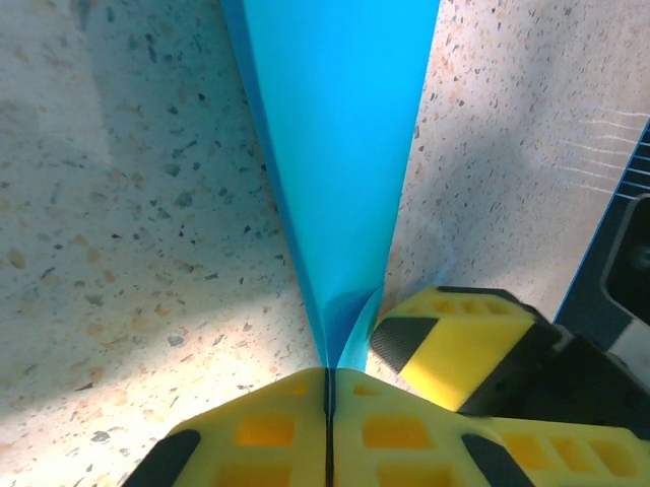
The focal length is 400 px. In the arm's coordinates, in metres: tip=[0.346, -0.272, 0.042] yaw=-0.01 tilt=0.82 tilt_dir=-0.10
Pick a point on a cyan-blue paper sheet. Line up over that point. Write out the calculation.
Cyan-blue paper sheet: at (332, 70)
Where the gripper would land: (251, 326)
Gap right in the image ≈ 0.028 m
Gap up in the image ≈ 0.065 m
Image right, in the arm's axes = (cos(yaw), sin(yaw)) = (cos(-0.01), sin(-0.01)) = (1.000, -0.010)
Image up, in the arm's axes = (-sin(yaw), cos(yaw)) = (0.010, 1.000)
Move = gap right × image right + gap up × image up = 0.028 × (1.000, -0.010) + 0.065 × (0.010, 1.000) = (0.029, 0.065) m
Goal = tip + move = (0.346, -0.272) + (0.029, 0.065) = (0.375, -0.207) m
Distance to move = √(0.029² + 0.065²) = 0.071 m
Lined up to begin with (within 0.02 m)? 0.071 ≥ 0.02, so no
